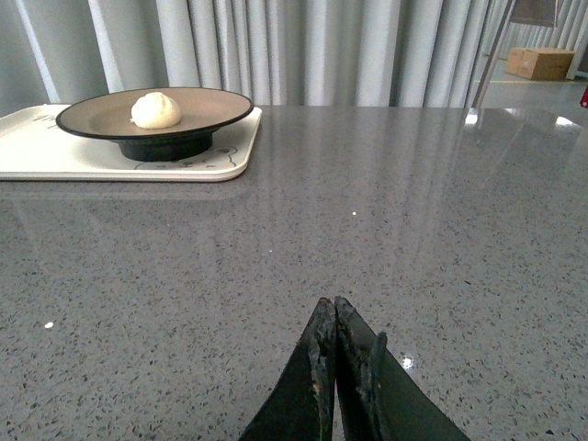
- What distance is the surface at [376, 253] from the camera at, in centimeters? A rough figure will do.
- 27 cm
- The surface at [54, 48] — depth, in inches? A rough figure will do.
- 24 in
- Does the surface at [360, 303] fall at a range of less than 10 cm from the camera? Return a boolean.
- False
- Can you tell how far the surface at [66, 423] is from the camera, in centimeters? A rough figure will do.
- 16 cm
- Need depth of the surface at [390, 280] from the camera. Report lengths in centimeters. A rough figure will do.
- 25 cm
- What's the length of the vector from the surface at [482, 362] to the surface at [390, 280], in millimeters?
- 75 mm
